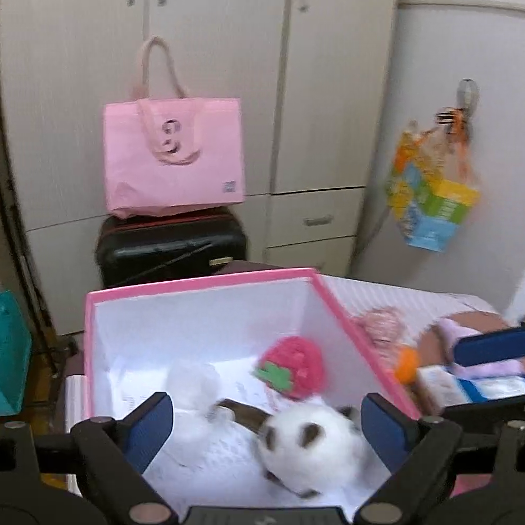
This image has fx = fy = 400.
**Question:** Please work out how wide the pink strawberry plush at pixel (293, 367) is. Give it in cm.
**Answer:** Roughly 6.4 cm.

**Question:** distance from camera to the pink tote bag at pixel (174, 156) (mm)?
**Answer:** Roughly 817 mm.

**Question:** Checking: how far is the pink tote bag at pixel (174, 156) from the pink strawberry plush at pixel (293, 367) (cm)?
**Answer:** Roughly 64.3 cm.

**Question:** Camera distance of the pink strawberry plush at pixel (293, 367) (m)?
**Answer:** Roughly 0.358 m.

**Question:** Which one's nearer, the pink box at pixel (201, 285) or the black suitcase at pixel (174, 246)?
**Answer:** The pink box.

